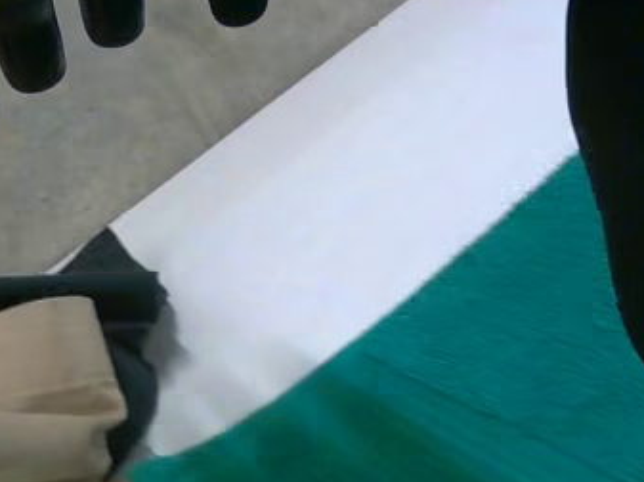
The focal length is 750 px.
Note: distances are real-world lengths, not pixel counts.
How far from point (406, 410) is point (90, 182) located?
1.535ft

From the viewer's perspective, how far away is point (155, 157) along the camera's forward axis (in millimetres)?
666

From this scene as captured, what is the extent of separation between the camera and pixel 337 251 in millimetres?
374

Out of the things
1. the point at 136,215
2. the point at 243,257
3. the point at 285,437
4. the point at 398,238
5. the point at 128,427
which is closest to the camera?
the point at 285,437

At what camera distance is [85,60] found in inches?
24.57

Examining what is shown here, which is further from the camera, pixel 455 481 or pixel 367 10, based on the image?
pixel 367 10

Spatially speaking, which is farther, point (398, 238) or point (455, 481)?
point (398, 238)

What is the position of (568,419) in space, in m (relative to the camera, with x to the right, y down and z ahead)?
(0.071, 0.052, 0.218)

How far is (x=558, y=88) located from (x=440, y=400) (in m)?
0.220

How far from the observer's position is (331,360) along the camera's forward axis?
11.35 inches

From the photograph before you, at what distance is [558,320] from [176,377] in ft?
0.586

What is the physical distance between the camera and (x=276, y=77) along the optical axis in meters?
0.710

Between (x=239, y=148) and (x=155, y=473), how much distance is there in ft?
1.311

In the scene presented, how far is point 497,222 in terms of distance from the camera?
31.7 centimetres

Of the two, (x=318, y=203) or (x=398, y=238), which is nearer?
(x=398, y=238)

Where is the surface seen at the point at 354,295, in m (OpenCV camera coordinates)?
(0.014, 0.024, 0.331)

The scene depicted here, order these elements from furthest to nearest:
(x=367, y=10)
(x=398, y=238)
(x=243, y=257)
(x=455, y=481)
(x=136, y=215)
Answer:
(x=367, y=10), (x=136, y=215), (x=243, y=257), (x=398, y=238), (x=455, y=481)

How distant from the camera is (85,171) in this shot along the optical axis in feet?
2.094

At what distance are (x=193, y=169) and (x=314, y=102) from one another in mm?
120

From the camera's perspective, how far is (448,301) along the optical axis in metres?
0.286

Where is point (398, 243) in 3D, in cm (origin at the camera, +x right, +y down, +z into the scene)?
(3.5, 0.2, 35.1)

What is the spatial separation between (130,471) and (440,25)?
457mm

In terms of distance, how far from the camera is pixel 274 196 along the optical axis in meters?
0.484
